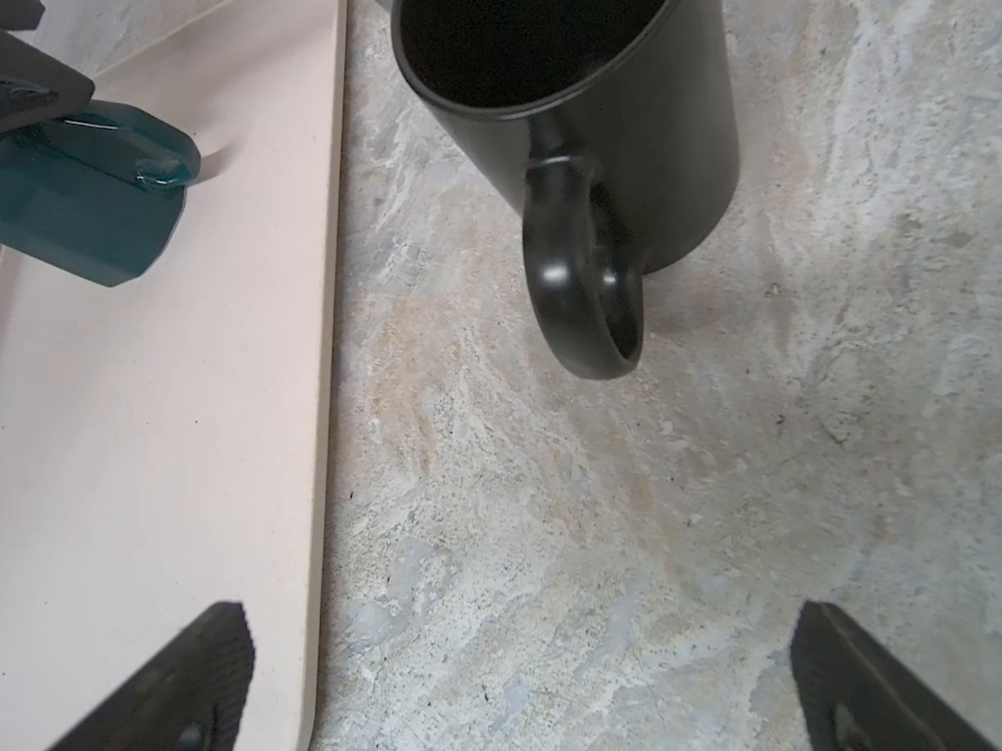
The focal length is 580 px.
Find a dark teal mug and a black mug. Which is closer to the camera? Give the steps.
Dark teal mug: pixel (73, 188), depth ≈ 28.8 cm
Black mug: pixel (635, 106), depth ≈ 13.3 cm
Compare the depths: 13.3 < 28.8
Closer: black mug
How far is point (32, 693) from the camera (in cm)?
26.7
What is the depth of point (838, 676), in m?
0.08
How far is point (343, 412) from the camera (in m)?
0.25
